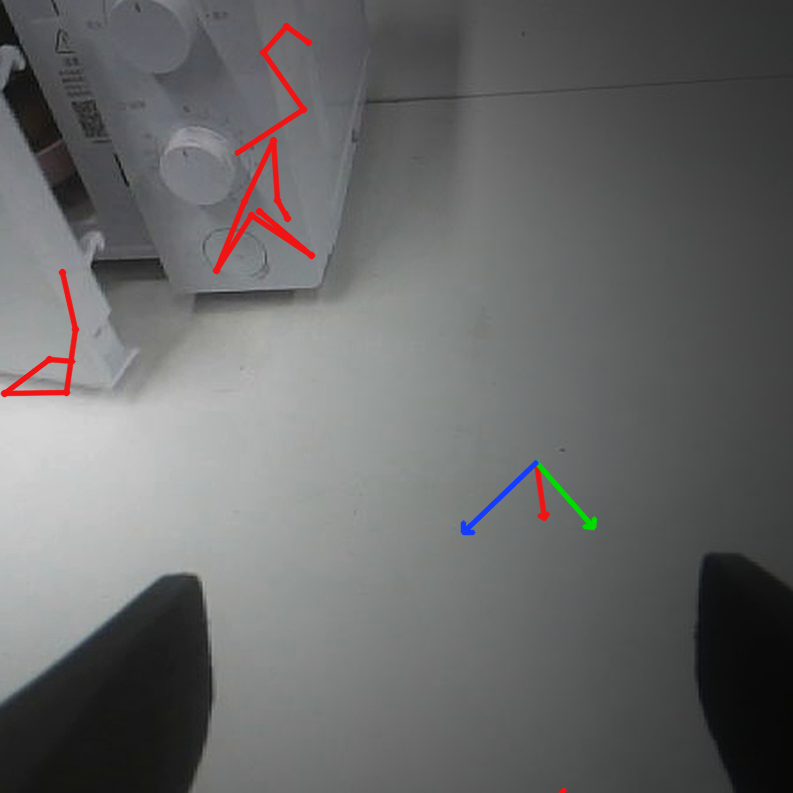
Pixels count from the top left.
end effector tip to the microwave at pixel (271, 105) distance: 378mm
